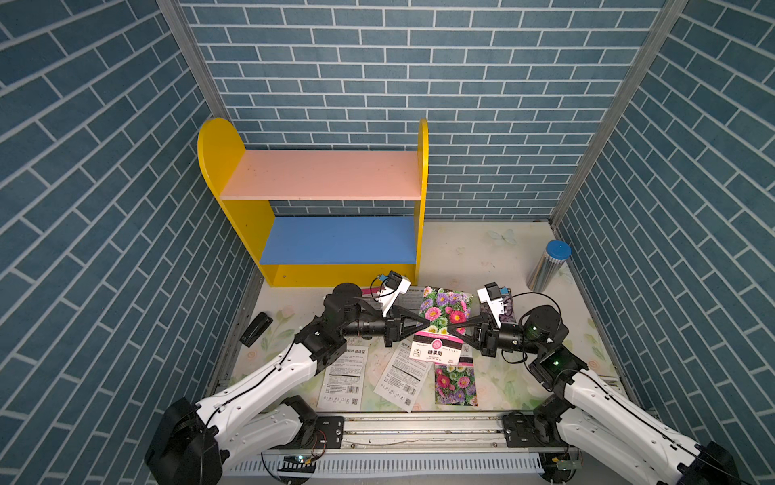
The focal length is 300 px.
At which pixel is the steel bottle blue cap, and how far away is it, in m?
(550, 262), 0.901 m
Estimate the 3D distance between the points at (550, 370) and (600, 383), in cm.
8.1
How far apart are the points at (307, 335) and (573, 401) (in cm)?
51.7
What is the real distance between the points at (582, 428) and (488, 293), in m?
0.325
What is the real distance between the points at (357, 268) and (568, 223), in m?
0.853
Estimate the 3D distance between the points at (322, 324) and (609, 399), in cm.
54.1
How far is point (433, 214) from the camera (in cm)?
125.5
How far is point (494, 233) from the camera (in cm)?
120.7
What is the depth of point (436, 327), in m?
0.669
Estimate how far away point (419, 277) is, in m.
1.043
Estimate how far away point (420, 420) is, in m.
0.784
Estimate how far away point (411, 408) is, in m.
0.790
